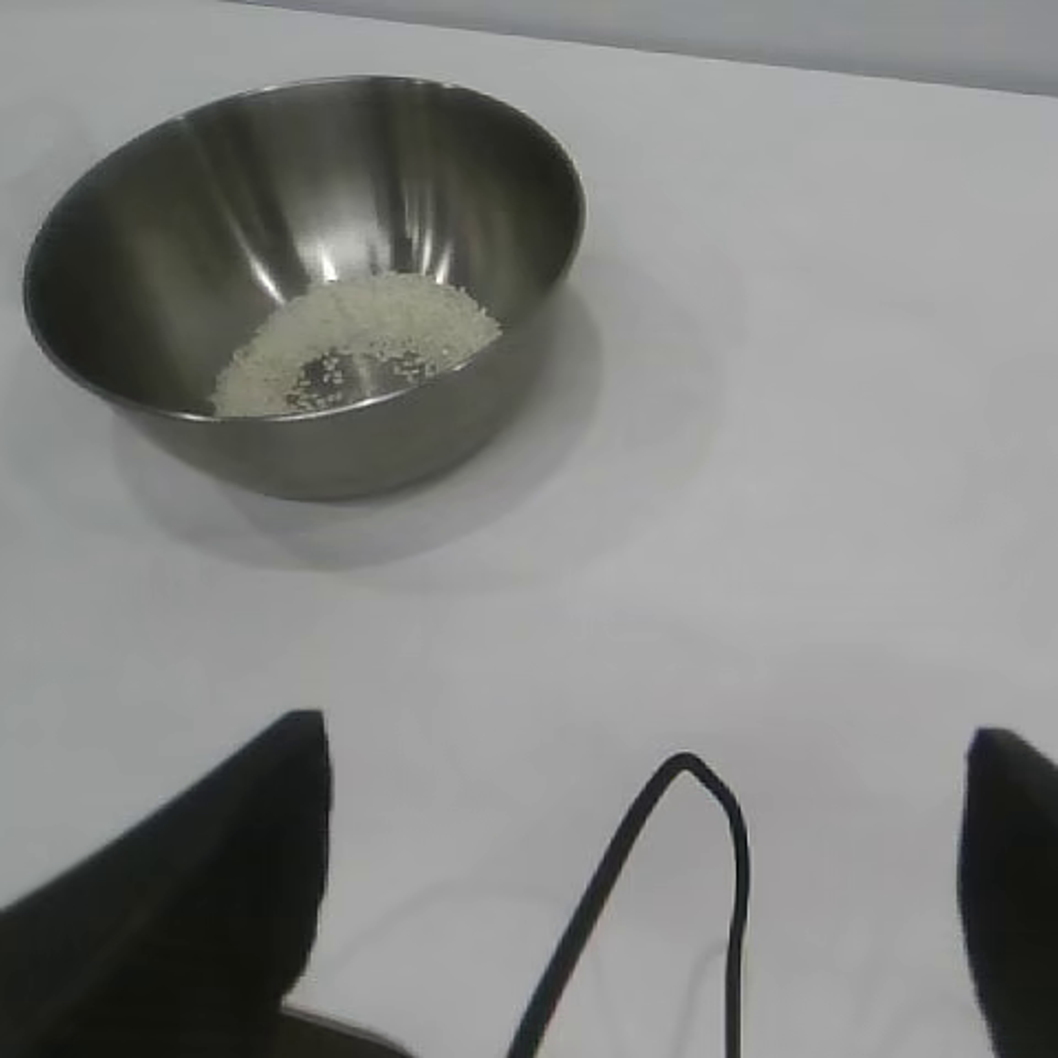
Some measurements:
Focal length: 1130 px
- How wide must the gripper open to fit around the steel bowl?
Options: 375 millimeters | 58 millimeters | 108 millimeters | 201 millimeters
- 201 millimeters
- What's the 3D distance the steel bowl near (x=272, y=192) to the rice near (x=400, y=329)?
Options: 41 millimeters | 168 millimeters | 83 millimeters
- 83 millimeters
